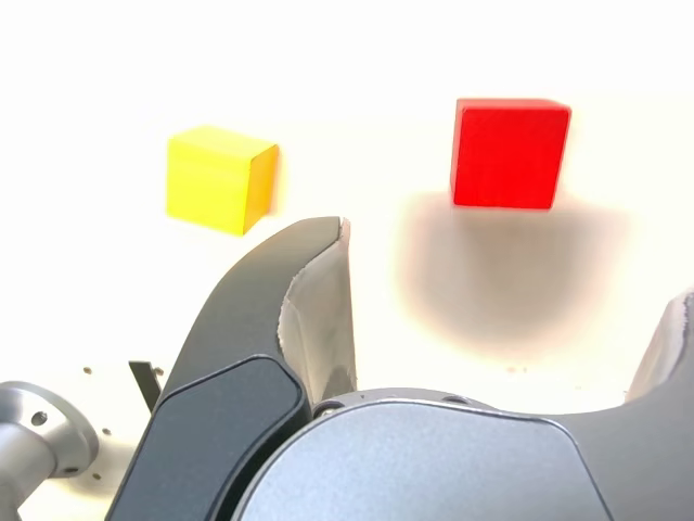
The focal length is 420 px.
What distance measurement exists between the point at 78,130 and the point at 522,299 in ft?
0.863

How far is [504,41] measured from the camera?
17.6 cm

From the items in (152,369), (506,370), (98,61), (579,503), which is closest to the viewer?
(579,503)

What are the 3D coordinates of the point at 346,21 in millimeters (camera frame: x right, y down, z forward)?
(1, -105, 185)

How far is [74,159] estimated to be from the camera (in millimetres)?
245

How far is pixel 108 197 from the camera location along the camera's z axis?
25.2 centimetres

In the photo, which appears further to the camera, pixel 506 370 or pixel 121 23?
pixel 506 370

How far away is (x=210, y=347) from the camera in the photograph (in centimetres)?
7.6

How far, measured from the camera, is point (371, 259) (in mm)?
235

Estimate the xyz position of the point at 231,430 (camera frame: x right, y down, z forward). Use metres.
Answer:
(-0.017, 0.025, 0.062)

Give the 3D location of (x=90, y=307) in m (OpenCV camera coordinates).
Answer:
(-0.178, 0.033, 0.295)

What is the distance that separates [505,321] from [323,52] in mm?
169

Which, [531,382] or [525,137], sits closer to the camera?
[525,137]

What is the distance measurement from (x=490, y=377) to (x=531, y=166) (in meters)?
0.142

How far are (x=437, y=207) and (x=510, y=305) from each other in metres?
0.069

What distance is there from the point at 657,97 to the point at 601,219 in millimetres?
55

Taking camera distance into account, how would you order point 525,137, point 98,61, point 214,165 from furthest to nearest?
point 98,61 → point 214,165 → point 525,137

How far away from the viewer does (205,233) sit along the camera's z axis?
24.9 cm

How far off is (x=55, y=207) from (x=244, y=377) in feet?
0.853

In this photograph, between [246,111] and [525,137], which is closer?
[525,137]

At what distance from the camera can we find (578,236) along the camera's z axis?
206 millimetres

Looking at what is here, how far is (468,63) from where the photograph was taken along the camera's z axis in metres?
0.183

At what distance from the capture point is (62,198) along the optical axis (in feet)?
0.851
